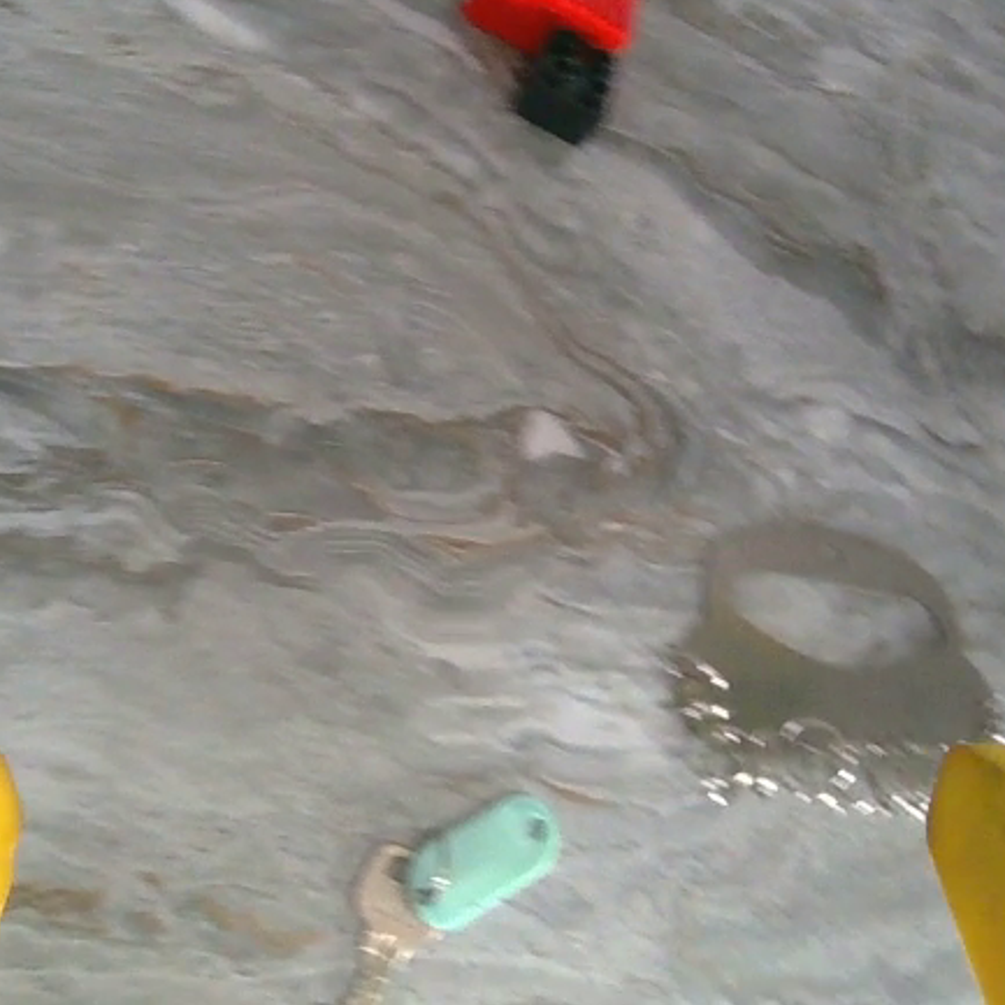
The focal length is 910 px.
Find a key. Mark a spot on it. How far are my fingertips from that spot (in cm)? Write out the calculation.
Where the fingertips would meet: at (469, 801), depth ≈ 9.3 cm
Key: at (395, 934), depth ≈ 23.6 cm
Forward = object depth − fingertip depth = 23.6 − 9.3 = 14.3 cm
Right of the fingertips ≈ -1.7 cm
Down from the fingertips ≈ 8.9 cm
Distance = √(forward² + right² + down²) = √(14.3² + (-1.7)² + 8.9²) = 16.9 cm
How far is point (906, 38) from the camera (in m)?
0.487
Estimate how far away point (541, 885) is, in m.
0.256
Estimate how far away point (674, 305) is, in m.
0.350
